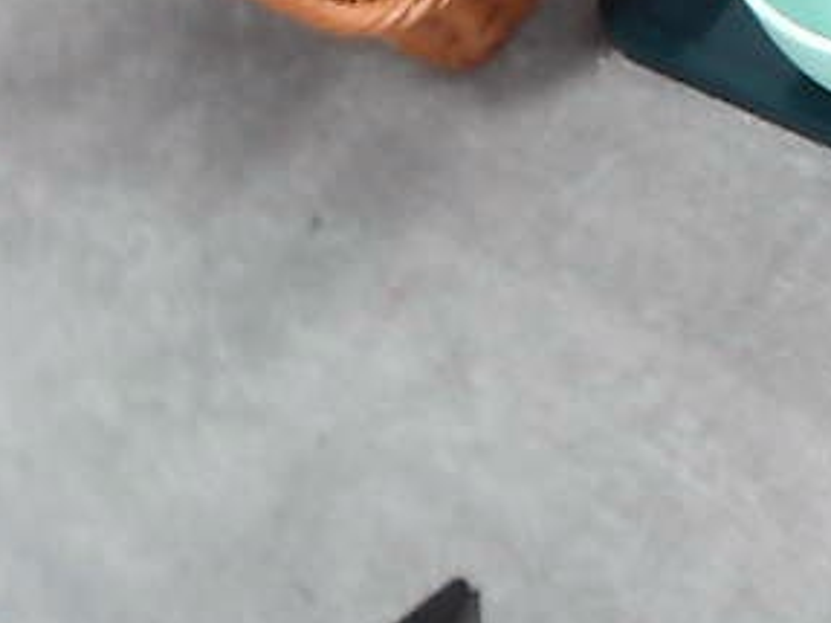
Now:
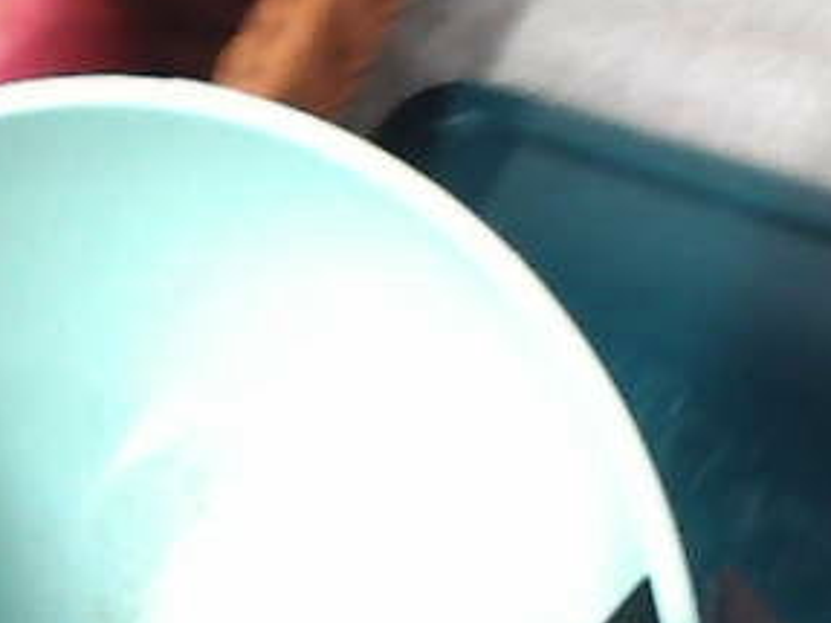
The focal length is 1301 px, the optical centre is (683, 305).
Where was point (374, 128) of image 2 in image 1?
out of view
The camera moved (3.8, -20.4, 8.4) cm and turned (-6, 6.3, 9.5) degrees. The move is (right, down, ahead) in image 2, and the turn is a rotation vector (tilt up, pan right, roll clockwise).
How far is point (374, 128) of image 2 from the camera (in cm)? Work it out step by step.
In image 1: out of view, so can't triangulate
Depth: about 36.0 cm
